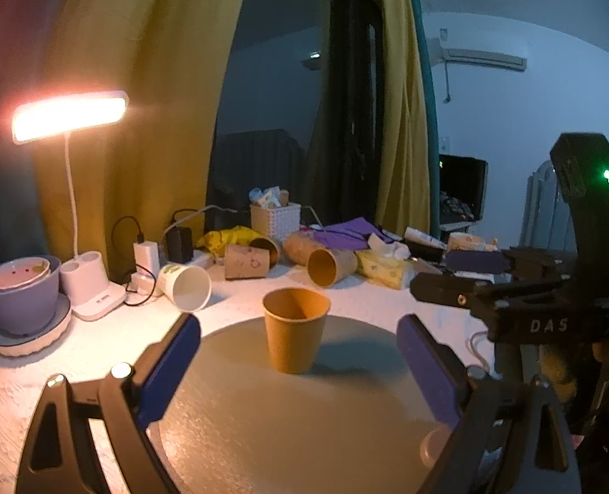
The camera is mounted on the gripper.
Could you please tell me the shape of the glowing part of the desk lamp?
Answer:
It is a long, flat bar with rounded corners.
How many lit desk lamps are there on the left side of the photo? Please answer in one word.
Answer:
One
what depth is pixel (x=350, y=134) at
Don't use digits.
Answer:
one thousand one hundred fifty-seven millimetres
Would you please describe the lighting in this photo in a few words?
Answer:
Dim room, bright warm lamp at left
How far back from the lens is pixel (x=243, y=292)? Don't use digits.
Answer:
four hundred fifty millimetres
